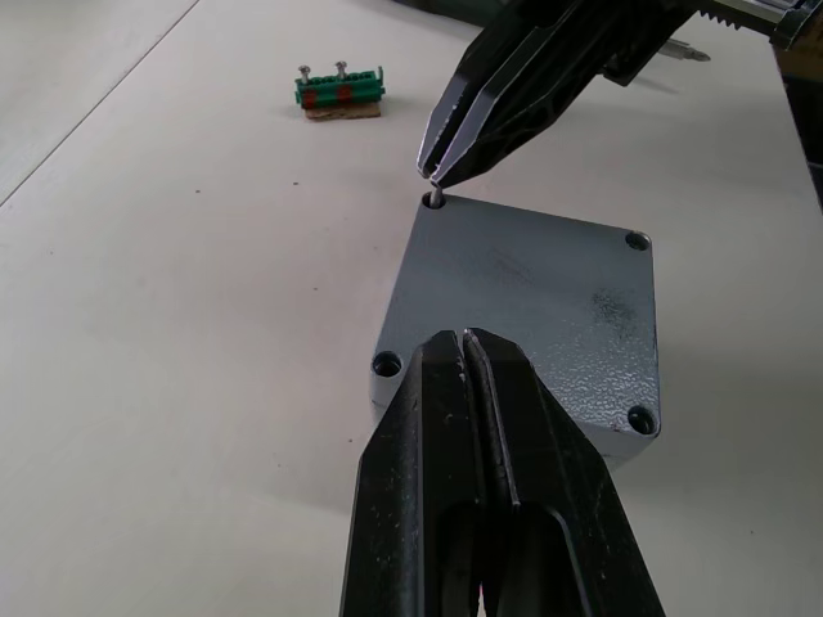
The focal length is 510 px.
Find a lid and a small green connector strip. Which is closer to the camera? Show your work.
Lid: pixel (535, 309), depth ≈ 14.0 cm
Small green connector strip: pixel (338, 95), depth ≈ 27.3 cm
Depths: 14.0 < 27.3
Answer: lid
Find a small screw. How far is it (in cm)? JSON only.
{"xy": [435, 198], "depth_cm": 15.1}
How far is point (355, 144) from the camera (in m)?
0.266
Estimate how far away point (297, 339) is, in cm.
20.0
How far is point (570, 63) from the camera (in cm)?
12.9
